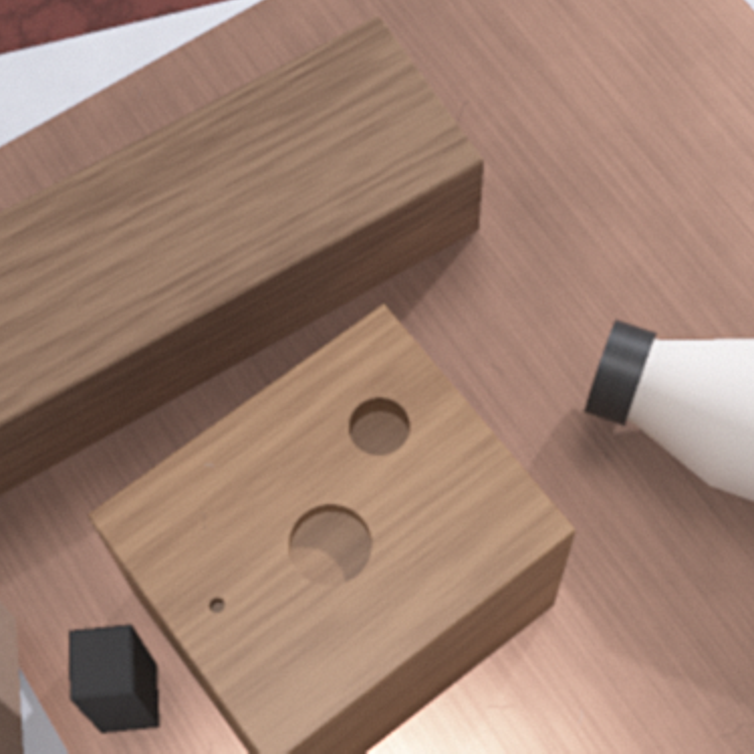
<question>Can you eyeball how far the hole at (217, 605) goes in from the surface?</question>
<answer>approximately 0.005 meters</answer>
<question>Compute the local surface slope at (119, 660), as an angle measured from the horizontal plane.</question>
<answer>approximately 2°</answer>
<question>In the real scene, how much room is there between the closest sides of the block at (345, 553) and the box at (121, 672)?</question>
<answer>approximately 0.006 meters</answer>
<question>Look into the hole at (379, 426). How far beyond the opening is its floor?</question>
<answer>approximately 0.011 meters</answer>
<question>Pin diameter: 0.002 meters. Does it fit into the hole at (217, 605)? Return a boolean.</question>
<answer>true</answer>
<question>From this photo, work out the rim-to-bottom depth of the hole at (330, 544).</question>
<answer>approximately 0.007 meters</answer>
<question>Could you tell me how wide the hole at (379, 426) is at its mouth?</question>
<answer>approximately 0.016 meters</answer>
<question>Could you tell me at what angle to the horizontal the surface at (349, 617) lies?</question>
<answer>approximately 0°</answer>
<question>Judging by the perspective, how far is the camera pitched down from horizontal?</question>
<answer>approximately 68°</answer>
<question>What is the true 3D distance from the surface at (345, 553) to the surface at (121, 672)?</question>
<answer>approximately 0.069 meters</answer>
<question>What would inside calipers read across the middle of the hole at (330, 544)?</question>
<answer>approximately 0.022 meters</answer>
